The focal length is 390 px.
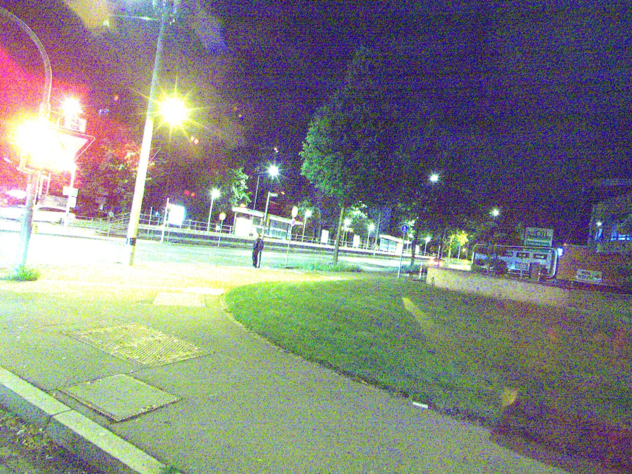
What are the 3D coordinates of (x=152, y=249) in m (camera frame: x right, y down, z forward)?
(-9.68, 0.69, 23.46)

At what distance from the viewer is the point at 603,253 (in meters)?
49.7

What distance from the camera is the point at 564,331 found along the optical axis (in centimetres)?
567

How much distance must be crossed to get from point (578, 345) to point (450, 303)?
6.51 feet

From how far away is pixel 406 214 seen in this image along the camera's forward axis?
36318 millimetres

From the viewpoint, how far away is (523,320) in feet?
19.7

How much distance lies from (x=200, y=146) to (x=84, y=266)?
2720 inches

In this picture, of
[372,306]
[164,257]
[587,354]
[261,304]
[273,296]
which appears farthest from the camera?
[164,257]

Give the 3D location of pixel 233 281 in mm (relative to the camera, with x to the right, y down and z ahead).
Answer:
(-2494, 1296, 11854)

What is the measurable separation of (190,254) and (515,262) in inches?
961

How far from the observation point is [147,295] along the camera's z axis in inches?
320

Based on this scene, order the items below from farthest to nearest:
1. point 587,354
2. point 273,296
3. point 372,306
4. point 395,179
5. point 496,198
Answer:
point 496,198
point 395,179
point 273,296
point 372,306
point 587,354

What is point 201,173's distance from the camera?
57139 millimetres

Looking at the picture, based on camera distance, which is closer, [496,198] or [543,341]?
[543,341]

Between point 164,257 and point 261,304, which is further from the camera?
point 164,257

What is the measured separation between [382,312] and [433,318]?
0.82 m

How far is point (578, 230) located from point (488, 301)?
6055cm

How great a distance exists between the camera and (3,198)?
168 feet

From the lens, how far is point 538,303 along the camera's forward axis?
721 centimetres

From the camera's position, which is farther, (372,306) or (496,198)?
(496,198)

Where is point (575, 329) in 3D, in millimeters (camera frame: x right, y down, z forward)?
(3907, 1331, 5703)

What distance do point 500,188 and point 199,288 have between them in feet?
197

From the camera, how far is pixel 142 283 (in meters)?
9.73
